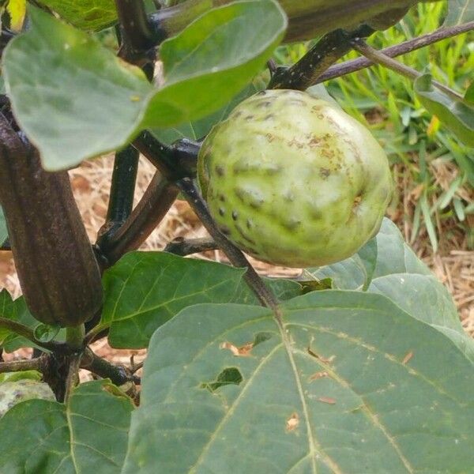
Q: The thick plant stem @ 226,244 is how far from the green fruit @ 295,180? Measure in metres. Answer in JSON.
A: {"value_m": 0.030}
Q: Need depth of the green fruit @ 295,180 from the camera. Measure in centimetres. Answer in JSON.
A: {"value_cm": 25.3}
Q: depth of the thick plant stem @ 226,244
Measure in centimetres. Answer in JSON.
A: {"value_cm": 27.6}
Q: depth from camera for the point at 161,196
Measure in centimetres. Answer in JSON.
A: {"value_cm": 30.8}
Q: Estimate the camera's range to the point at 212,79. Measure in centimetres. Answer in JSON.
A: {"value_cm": 21.1}
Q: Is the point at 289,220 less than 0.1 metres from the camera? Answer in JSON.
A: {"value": false}
